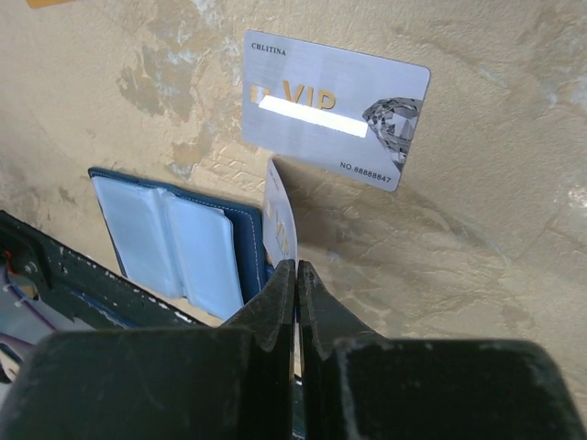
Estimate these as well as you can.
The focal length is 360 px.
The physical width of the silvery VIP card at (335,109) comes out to 0.05 m.
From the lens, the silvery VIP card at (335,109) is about 0.16 m away.
